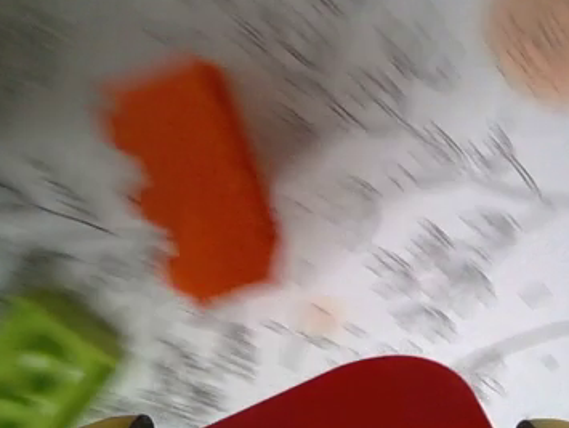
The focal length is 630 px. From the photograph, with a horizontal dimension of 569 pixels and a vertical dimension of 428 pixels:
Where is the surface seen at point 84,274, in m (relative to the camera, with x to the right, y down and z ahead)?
(-0.051, 0.016, 0.163)

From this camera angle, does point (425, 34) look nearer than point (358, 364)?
No

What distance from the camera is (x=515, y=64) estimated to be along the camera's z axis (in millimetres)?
147

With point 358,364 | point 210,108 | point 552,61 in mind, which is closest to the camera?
point 358,364

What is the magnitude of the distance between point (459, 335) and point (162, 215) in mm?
85

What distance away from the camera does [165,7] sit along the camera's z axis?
5.83 inches

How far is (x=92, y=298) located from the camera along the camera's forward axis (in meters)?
0.164

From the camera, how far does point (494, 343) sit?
0.529 ft

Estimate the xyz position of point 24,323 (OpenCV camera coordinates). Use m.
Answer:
(-0.062, 0.026, 0.153)

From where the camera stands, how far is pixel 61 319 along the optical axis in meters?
0.154

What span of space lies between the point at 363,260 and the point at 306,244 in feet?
0.049

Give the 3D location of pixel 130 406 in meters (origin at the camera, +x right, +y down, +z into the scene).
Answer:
(-0.041, 0.052, 0.169)

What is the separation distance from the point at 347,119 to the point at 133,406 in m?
0.095

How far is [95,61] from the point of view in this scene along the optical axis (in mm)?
151

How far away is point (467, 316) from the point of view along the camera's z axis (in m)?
0.160

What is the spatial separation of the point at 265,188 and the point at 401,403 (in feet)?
0.297

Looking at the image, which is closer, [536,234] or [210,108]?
[210,108]

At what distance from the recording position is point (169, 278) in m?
0.129

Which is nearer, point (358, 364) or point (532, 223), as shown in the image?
point (358, 364)

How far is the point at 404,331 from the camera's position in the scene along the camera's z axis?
0.530ft

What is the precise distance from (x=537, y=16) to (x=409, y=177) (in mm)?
48

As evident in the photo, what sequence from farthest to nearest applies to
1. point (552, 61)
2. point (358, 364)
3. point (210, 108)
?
point (552, 61) → point (210, 108) → point (358, 364)

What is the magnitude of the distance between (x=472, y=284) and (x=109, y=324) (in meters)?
0.094
